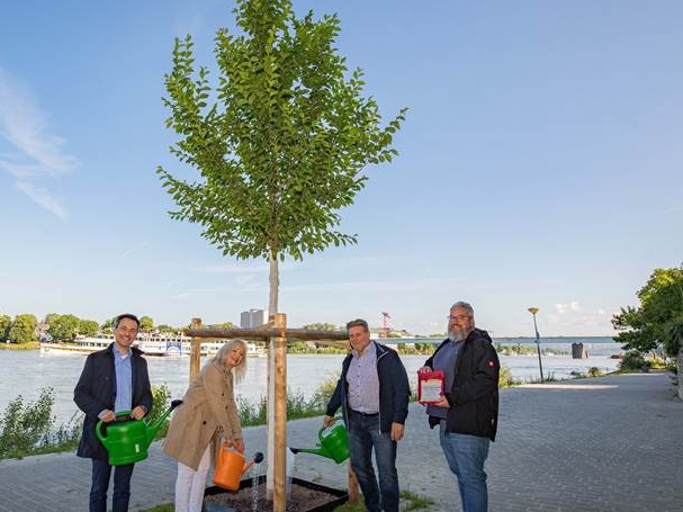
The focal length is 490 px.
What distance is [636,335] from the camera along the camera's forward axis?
35.5m

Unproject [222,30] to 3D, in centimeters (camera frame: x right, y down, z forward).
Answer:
(-133, -246, 531)

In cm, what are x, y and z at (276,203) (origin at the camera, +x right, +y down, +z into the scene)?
(-79, -61, 569)

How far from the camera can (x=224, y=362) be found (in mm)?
4430

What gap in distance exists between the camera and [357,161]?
231 inches

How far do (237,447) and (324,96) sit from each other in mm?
3963

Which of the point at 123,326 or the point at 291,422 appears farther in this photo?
the point at 291,422

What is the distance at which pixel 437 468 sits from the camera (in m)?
8.00

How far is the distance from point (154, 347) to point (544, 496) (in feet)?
228

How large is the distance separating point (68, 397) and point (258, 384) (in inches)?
573

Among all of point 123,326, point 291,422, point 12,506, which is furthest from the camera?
point 291,422

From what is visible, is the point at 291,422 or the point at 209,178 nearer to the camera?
the point at 209,178

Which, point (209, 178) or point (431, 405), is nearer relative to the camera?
point (431, 405)

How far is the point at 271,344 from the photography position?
16.5 feet

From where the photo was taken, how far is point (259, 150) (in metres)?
5.50

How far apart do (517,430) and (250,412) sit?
712 centimetres

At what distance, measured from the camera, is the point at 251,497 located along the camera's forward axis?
5.54 meters

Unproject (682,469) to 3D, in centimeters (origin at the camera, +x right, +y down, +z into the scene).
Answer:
(519, 334, 836)

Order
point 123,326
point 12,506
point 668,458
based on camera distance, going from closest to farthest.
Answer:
point 123,326
point 12,506
point 668,458

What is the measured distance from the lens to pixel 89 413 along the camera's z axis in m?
3.83

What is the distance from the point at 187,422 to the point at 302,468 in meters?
3.73

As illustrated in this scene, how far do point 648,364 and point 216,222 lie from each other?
51.1 meters

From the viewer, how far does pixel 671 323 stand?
1926 centimetres
